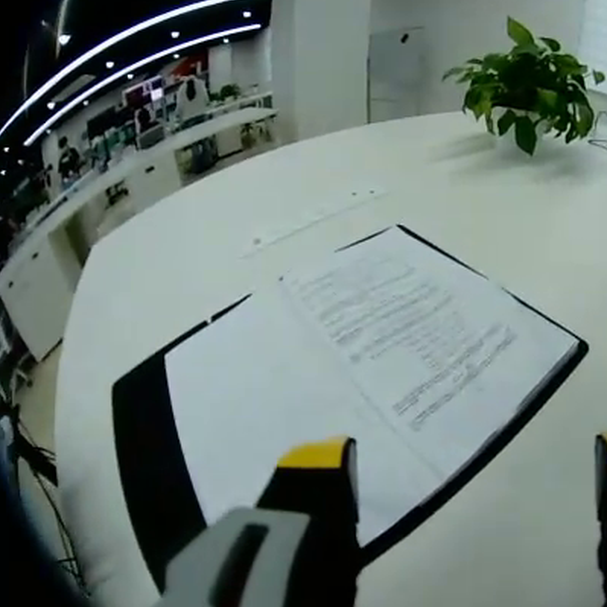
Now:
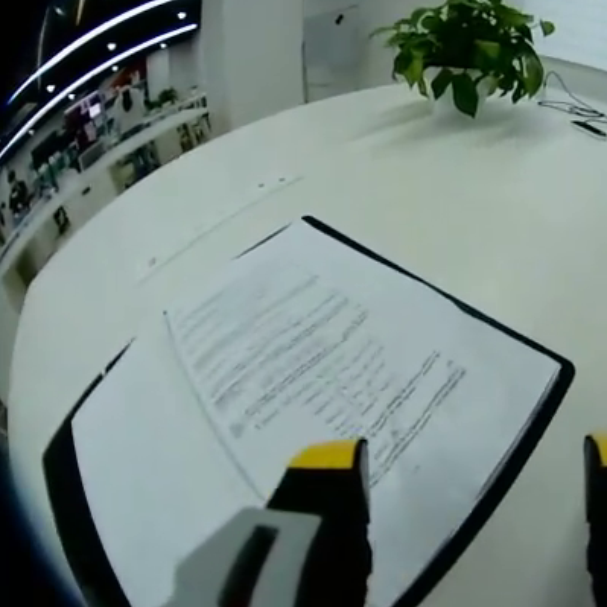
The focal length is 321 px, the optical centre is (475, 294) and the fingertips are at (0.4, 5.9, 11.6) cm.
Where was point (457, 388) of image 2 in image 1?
[511, 345]
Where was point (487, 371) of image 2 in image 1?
[530, 338]
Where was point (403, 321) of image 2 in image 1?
[477, 303]
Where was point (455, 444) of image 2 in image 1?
[506, 377]
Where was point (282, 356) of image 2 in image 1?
[390, 317]
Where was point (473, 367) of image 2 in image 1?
[522, 334]
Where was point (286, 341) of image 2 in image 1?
[394, 308]
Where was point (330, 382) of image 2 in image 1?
[427, 335]
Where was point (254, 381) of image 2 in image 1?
[369, 330]
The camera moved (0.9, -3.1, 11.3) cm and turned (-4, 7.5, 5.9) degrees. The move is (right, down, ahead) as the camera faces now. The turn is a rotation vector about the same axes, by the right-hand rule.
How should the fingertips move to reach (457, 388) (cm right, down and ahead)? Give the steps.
Same point in image 1: (511, 345)
Lens distortion: small
With the camera's turn undone = (511, 345) rotated by (4, -7.5, -5.9) degrees = (473, 320)
Disparity in y = 320 - 388 = -68 px
Pixels from centre = 320 - 294 = 26 px
Depth = (focal length * move down - pixels from centre * move ahead) / disparity = (321 * (-3.1) - 26 * 11.3) / (-68) = (-995.1 - 293.8) / (-68) = -1288.9 / (-68) = 19.0 cm
Right of the camera = (x - centre x) * depth / focal length = (457 - 475) * 19.0 / 321 = -1.1 cm
Down from the camera = (y - centre y) * depth / focal length = (388 - 294) * 19.0 / 321 = 5.6 cm
Offset = (right, down, depth) - fingertips = (-1.1, 5.6, 19.0) - (0.4, 5.9, 11.6) = (-1.5, -0.3, 7.4) cm
Is that point where the fingertips would close? no
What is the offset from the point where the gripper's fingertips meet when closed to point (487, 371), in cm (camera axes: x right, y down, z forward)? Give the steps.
Same point in image 1: (530, 338)
Lens distortion: small
With the camera's turn undone = (530, 338) rotated by (4, -7.5, -5.9) degrees = (490, 311)
Disparity in y = 311 - 371 = -60 px
Pixels from centre = 311 - 294 = 17 px
Depth = (focal length * move down - pixels from centre * move ahead) / disparity = (321 * (-3.1) - 17 * 11.3) / (-60) = (-995.1 - 192.1) / (-60) = -1187.2 / (-60) = 19.8 cm
Right of the camera ~ 0.8 cm
Down from the camera ~ 4.9 cm
Offset = (right, down, depth) - fingertips = (0.8, 4.9, 19.8) - (0.4, 5.9, 11.6) = (0.4, -1.0, 8.2) cm
Is that point where the fingertips would close? no
